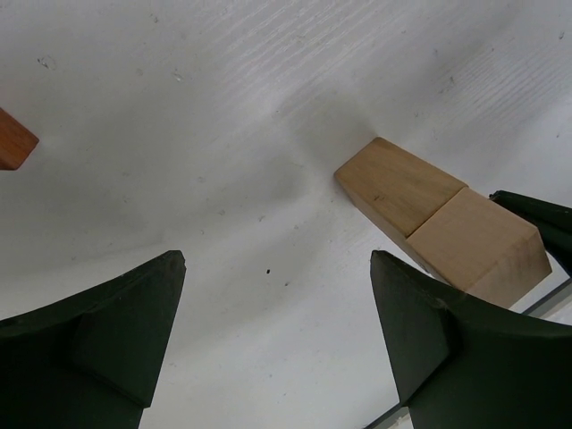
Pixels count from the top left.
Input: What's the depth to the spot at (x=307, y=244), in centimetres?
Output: 19.2 cm
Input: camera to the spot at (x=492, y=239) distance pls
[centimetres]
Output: 10.5 cm
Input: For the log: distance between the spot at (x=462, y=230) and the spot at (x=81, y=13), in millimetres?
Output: 141 mm
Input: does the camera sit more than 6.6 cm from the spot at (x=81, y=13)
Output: yes
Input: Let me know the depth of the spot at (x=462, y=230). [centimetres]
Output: 11.2 cm
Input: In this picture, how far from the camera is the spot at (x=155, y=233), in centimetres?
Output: 15.8 cm
